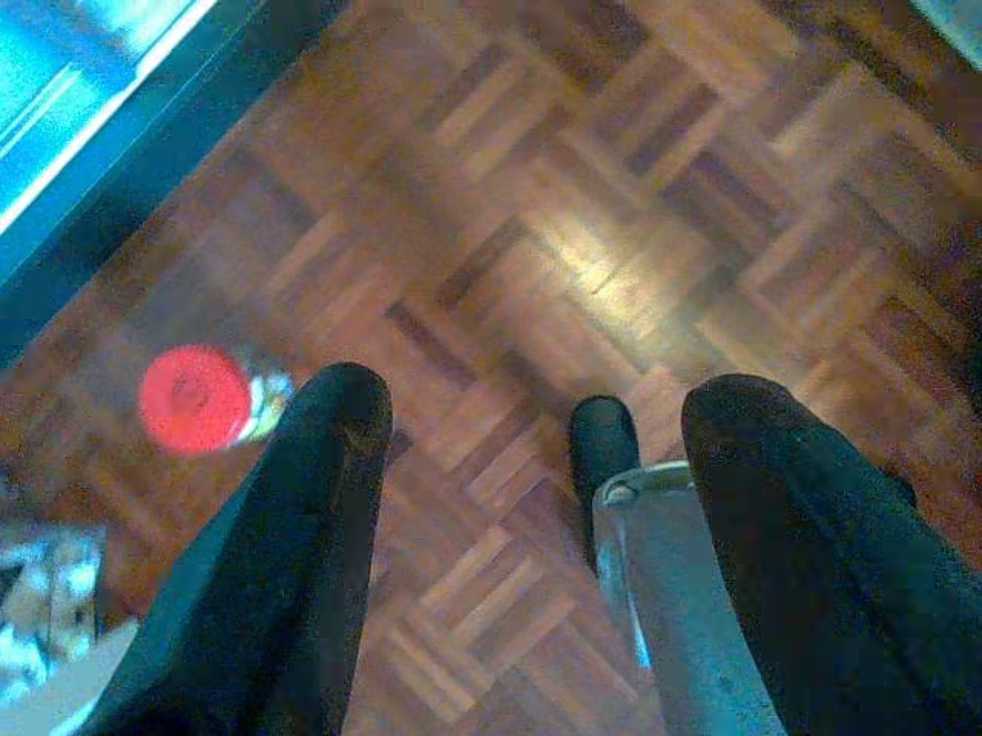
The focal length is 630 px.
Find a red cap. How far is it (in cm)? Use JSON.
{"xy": [195, 402], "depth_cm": 55.2}
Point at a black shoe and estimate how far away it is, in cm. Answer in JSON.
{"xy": [605, 451], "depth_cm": 60.5}
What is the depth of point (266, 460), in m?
0.071
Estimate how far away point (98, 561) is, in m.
0.675
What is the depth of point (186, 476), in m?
0.674
